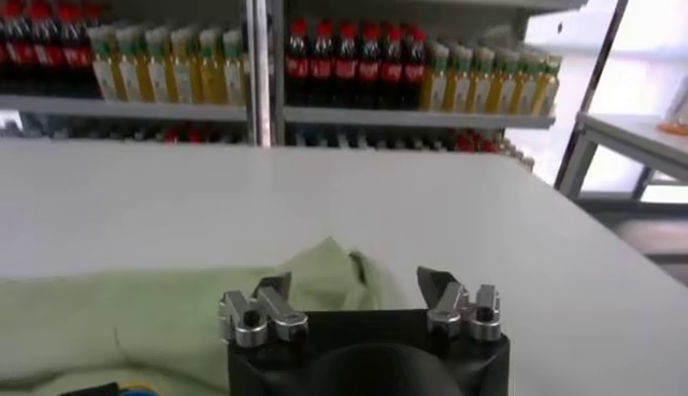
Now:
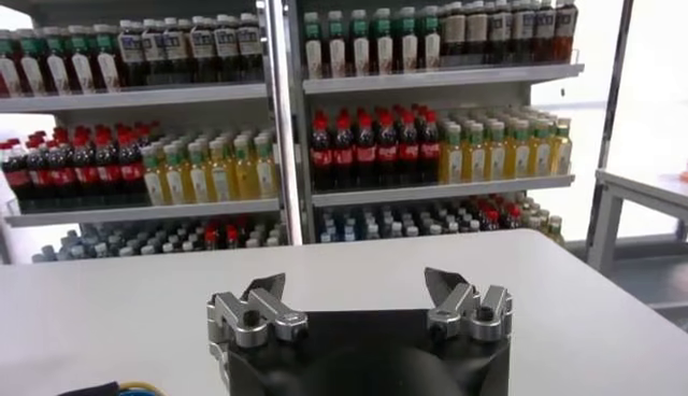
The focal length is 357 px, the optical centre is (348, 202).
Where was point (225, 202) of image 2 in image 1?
[187, 106]
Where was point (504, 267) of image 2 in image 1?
[474, 188]
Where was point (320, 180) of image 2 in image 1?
[294, 92]
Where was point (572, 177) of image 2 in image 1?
[552, 119]
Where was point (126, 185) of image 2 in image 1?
[71, 73]
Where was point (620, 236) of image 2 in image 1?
[583, 187]
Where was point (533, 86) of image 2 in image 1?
[531, 19]
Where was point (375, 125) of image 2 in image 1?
[358, 39]
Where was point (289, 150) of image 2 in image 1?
[261, 51]
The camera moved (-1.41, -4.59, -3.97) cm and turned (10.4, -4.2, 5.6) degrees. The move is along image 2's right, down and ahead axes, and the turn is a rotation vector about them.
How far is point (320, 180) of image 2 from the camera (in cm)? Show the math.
Match in image 1: (294, 92)
Lens distortion: small
With the camera's turn undone = (294, 92) rotated by (-10.4, 4.2, -5.6) degrees = (315, 165)
Parallax in y = 165 − 180 = -15 px
Pixels from centre = 165 − 202 = -37 px
Depth = (focal length × move down − pixels from centre × move ahead) / parallax = (357 × (-4.59) − (-37) × (-3.97)) / (-15) = (-1638.63 − 146.89) / (-15) = -1785.52 / (-15) = 119.0 cm
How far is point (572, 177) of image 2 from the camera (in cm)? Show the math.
Match in image 1: (552, 119)
Lens distortion: small
With the camera's turn undone = (552, 119) rotated by (-10.4, 4.2, -5.6) degrees = (575, 162)
Parallax in y = 162 − 177 = -15 px
Pixels from centre = 162 − 202 = -40 px
Depth = (focal length × move down − pixels from centre × move ahead) / parallax = (357 × (-4.59) − (-40) × (-3.97)) / (-15) = (-1638.63 − 158.8) / (-15) = -1797.43 / (-15) = 119.8 cm
